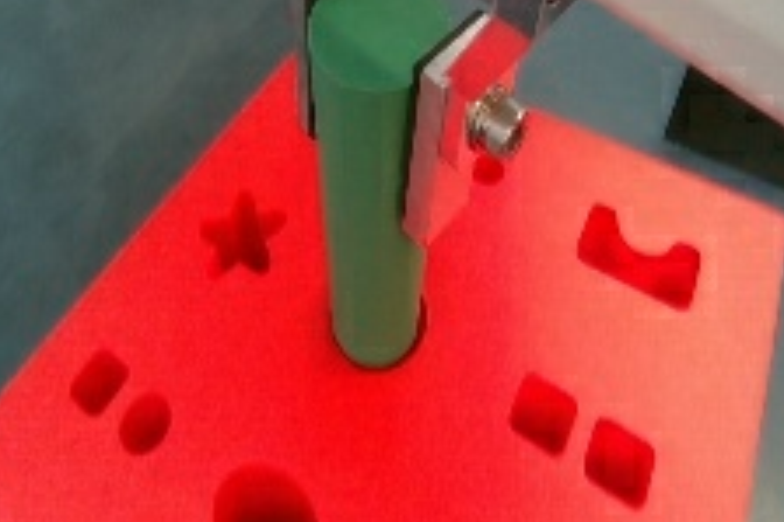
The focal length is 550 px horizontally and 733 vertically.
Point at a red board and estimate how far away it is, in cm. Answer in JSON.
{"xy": [544, 502], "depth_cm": 16.7}
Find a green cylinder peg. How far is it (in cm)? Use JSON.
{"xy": [369, 33], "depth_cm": 12.3}
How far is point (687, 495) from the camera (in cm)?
16.4
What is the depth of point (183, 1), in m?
0.319
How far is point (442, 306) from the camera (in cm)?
20.5
